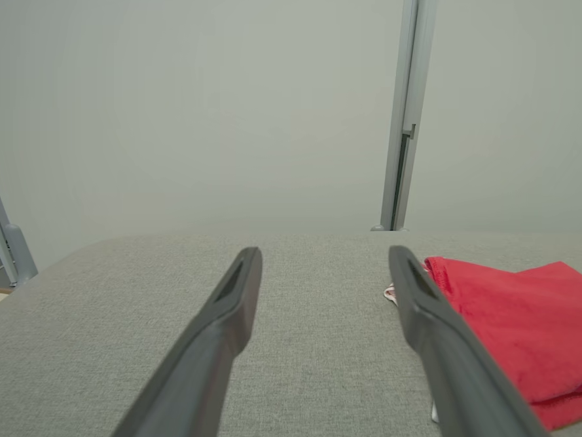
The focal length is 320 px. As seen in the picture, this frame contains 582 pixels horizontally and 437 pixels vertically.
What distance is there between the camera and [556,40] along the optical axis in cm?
61.2

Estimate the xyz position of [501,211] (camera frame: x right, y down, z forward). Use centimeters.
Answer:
(54.5, -1.9, 77.0)

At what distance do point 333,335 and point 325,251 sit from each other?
166mm

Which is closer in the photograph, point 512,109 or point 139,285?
point 139,285

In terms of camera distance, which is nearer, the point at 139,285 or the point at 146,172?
the point at 139,285

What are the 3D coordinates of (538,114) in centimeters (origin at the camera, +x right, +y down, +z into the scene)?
(56.5, -24.2, 67.2)

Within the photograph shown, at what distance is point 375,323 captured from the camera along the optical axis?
28.6 cm

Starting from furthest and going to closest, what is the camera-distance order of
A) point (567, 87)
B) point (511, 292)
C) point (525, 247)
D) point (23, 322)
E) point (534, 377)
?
point (567, 87), point (525, 247), point (23, 322), point (511, 292), point (534, 377)

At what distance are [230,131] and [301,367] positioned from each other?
2.064ft

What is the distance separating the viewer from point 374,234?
0.48 meters

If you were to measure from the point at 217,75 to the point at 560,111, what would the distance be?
2.545 ft

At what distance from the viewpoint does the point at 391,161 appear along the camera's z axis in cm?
76.9

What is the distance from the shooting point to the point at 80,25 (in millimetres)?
705

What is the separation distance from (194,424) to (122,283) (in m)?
0.37

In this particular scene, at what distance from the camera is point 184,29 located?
27.37 inches

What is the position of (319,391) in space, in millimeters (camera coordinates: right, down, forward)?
(21, 127, 228)

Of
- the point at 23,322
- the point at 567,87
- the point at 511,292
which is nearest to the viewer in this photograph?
the point at 511,292

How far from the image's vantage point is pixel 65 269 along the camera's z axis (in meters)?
0.44

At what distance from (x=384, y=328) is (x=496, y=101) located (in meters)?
0.66

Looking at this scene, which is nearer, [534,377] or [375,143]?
[534,377]

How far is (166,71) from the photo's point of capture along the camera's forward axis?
0.73 m

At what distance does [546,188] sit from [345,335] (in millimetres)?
771

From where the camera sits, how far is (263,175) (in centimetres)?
80.5
